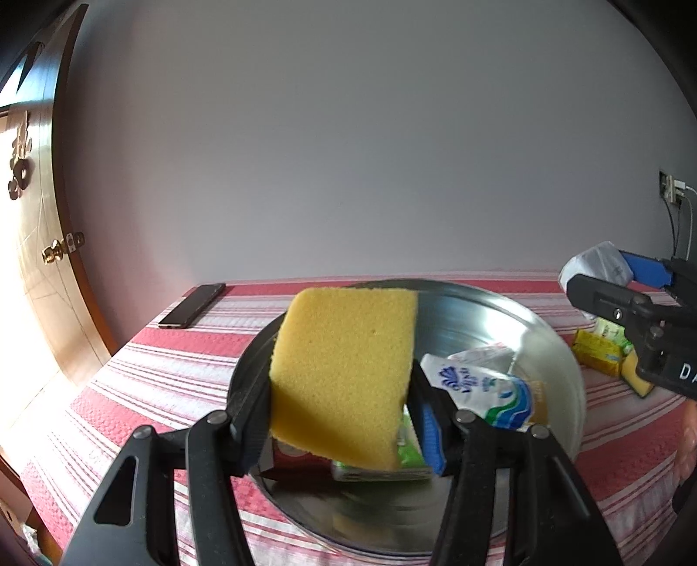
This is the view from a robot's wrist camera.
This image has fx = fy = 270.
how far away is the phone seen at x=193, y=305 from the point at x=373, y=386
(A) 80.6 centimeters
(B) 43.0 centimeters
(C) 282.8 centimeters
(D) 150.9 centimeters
B

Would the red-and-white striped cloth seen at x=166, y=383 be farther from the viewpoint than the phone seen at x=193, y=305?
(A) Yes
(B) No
B

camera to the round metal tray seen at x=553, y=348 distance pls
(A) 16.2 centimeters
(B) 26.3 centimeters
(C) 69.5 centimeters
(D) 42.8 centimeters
A

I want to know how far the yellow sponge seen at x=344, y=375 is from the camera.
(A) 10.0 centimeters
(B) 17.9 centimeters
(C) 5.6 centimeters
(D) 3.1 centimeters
A

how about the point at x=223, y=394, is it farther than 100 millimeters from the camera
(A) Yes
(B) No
A

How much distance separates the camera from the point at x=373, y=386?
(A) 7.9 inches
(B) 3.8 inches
B

